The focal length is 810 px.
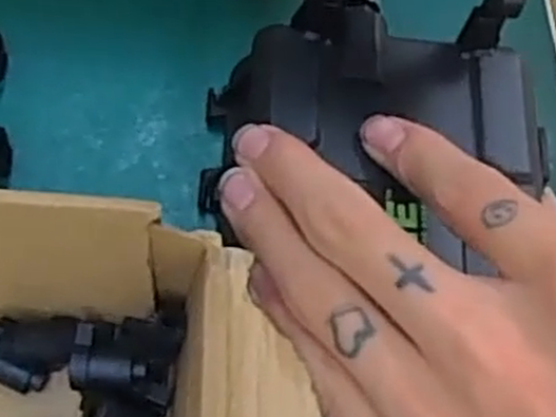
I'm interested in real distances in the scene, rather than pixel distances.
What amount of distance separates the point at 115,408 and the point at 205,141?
0.10 meters

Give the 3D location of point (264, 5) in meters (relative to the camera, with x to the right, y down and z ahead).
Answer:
(-0.005, -0.072, 0.287)

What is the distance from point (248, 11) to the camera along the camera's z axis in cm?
28.8

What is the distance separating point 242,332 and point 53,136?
11.8 centimetres

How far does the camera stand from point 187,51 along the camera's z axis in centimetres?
28.3

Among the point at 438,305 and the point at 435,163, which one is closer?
the point at 438,305

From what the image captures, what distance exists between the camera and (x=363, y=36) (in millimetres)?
252

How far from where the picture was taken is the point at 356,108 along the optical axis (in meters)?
0.24

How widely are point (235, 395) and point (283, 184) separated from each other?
5.5cm

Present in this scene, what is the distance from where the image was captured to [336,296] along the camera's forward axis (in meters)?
0.18

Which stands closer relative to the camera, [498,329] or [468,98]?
[498,329]

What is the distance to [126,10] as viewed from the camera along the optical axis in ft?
0.95

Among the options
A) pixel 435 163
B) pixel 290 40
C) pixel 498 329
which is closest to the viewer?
pixel 498 329

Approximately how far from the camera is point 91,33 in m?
0.28

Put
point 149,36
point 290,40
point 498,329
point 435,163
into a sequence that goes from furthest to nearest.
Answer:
point 149,36, point 290,40, point 435,163, point 498,329

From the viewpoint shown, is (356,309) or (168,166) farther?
(168,166)

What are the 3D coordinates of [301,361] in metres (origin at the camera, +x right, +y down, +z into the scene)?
(0.005, 0.035, 0.186)

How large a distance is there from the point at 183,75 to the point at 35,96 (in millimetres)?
51

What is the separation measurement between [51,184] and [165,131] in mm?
41

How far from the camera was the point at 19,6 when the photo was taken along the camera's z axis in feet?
0.94

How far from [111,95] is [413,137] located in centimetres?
10.8

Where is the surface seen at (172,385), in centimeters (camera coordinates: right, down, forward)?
(-2.9, 4.9, 22.2)

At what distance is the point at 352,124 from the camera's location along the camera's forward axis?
9.43 inches
